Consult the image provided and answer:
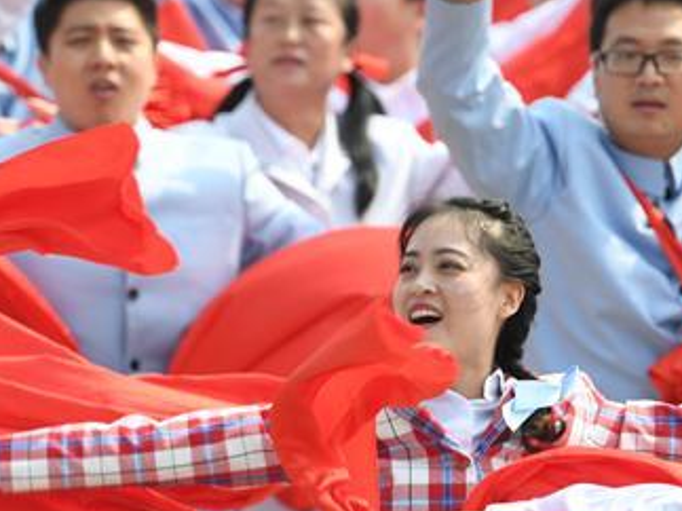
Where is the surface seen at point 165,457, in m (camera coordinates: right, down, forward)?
(-0.28, 0.32, 9.61)

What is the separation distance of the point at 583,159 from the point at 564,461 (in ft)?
7.91

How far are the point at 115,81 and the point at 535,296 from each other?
9.39 ft

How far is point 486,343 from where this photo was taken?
969cm

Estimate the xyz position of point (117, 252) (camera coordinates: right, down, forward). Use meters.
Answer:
(-0.39, -0.01, 10.35)

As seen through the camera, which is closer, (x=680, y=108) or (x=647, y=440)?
(x=647, y=440)

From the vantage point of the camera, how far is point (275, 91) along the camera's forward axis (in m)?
13.4

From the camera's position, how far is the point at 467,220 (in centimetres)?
974

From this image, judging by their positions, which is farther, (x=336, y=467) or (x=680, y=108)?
(x=680, y=108)

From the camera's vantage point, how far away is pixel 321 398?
9.26m

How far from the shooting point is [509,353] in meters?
9.97

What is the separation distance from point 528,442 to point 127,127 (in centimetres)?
100

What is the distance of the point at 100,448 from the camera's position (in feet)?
31.7

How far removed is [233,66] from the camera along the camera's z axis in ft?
48.1

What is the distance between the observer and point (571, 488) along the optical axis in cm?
926

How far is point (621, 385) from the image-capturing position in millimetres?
11750

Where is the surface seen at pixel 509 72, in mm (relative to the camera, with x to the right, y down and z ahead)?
(414, -448, 14647)

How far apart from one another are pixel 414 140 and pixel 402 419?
4.30 meters

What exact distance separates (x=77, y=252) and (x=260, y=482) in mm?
857

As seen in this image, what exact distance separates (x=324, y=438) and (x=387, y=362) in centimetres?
33
